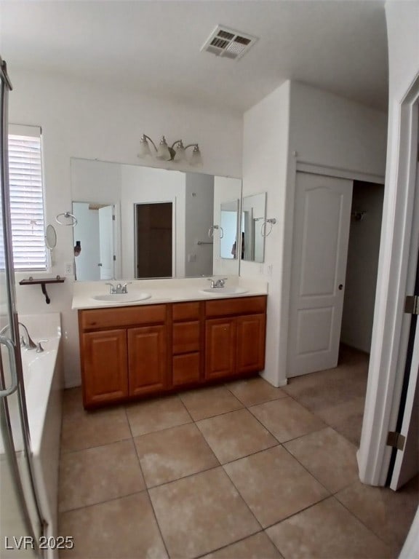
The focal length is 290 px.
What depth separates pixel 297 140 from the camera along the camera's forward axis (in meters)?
2.46

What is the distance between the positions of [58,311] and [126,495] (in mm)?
1595

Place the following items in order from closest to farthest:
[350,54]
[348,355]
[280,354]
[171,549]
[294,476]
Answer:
[171,549] < [294,476] < [350,54] < [280,354] < [348,355]

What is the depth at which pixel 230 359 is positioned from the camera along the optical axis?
8.84 ft

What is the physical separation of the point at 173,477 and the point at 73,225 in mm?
2083

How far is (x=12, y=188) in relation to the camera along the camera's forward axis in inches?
93.6

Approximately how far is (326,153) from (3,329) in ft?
9.09

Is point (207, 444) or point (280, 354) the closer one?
point (207, 444)

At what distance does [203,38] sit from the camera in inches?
74.5

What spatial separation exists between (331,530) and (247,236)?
2365 millimetres

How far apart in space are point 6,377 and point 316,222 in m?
2.61

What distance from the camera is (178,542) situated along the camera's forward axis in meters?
1.31

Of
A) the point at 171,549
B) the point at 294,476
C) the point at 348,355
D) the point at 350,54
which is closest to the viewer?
the point at 171,549

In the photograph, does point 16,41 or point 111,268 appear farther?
point 111,268

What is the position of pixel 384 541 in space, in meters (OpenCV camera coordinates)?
(0.81, 1.22, 1.33)

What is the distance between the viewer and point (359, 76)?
2.29 metres

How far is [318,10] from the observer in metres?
1.65

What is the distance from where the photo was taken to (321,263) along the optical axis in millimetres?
2822

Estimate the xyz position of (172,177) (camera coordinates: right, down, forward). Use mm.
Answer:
(-364, -1005, 2824)

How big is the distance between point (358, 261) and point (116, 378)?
3.15 metres

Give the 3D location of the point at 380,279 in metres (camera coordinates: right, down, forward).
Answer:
(0.91, 0.00, 1.52)

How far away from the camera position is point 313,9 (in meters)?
1.64

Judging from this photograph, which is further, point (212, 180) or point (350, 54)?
point (212, 180)
